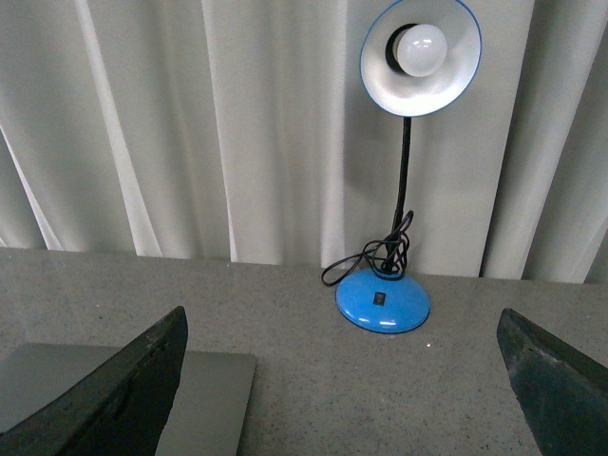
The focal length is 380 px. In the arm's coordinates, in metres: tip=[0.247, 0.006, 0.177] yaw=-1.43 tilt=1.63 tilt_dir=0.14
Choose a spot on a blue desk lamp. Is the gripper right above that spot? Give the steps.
Blue desk lamp: pixel (421, 51)
Spot straight below the gripper: below the picture
Error right in the picture ~ 0.105 m
Error up in the picture ~ 0.326 m
Picture right, in the arm's axes = (cos(yaw), sin(yaw)) = (cos(-1.43), sin(-1.43)) = (0.140, -0.990)
Picture up, in the arm's axes = (-sin(yaw), cos(yaw)) = (0.990, 0.140)
Move = error right * picture right + error up * picture up = 0.105 * (0.140, -0.990) + 0.326 * (0.990, 0.140) = (0.337, -0.058) m
Goal = tip + move = (0.247, 0.006) + (0.337, -0.058) = (0.584, -0.052) m
Length of the move = sqrt(0.337**2 + (-0.058)**2) = 0.342 m
Lined up (within 0.02 m)? 0.342 >= 0.02, so no
